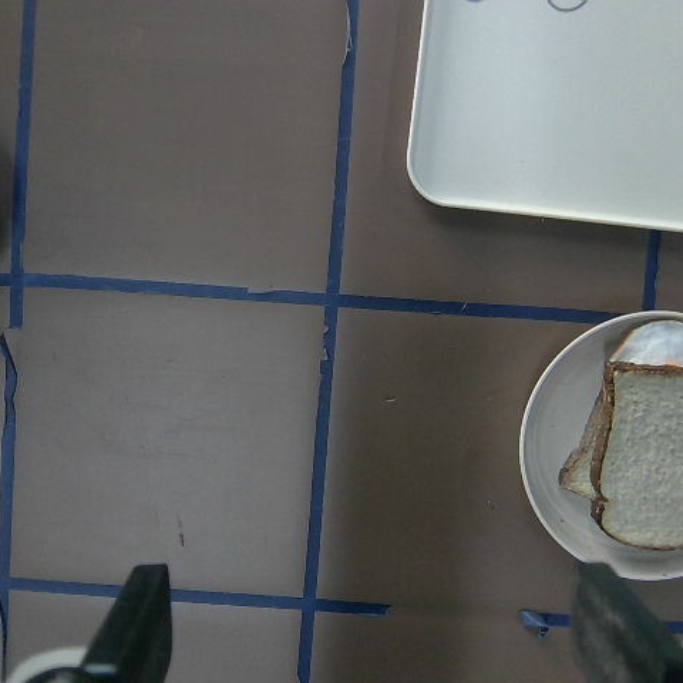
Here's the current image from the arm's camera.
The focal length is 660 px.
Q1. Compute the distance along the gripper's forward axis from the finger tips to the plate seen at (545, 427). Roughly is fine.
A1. Approx. 13 inches.

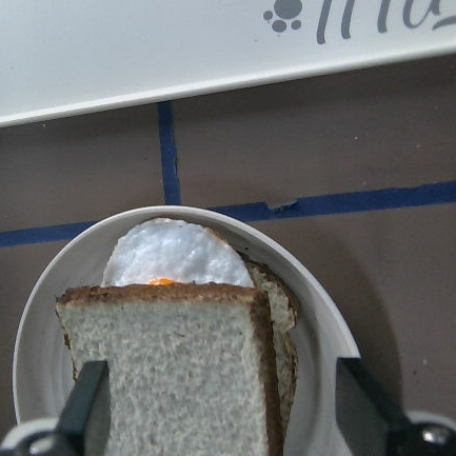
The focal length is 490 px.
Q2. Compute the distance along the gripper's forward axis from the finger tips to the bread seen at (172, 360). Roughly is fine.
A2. Approx. 3 inches.

